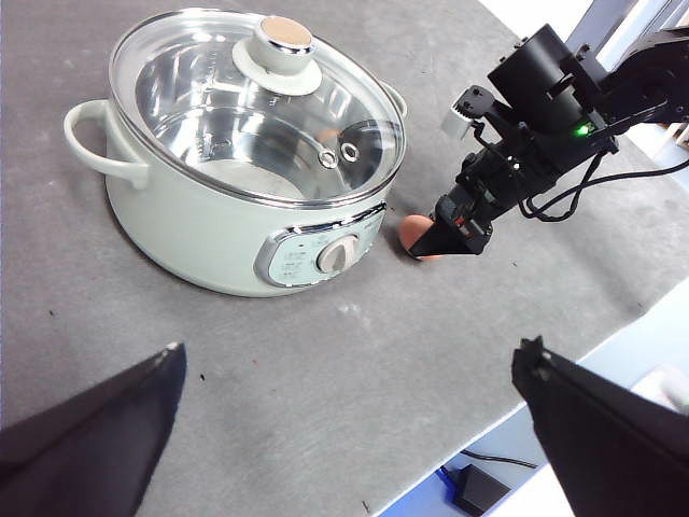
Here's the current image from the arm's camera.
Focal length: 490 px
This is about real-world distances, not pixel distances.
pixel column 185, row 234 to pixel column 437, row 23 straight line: 0.815 meters
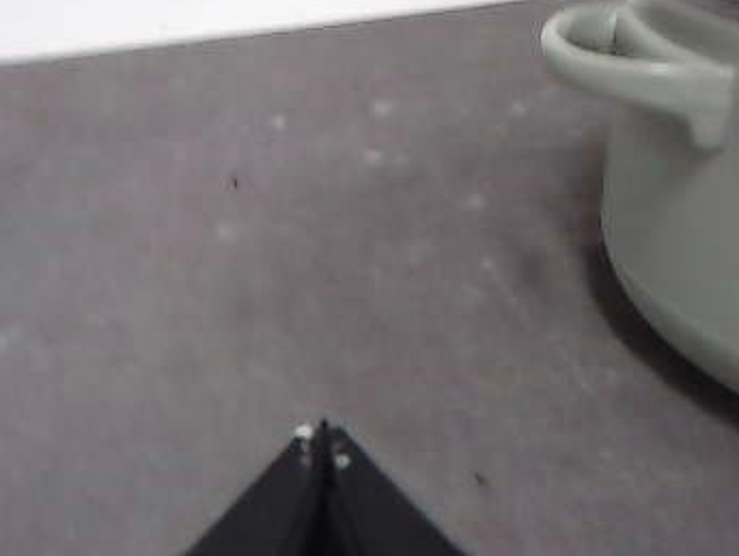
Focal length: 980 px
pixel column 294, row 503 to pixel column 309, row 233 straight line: 0.364 meters
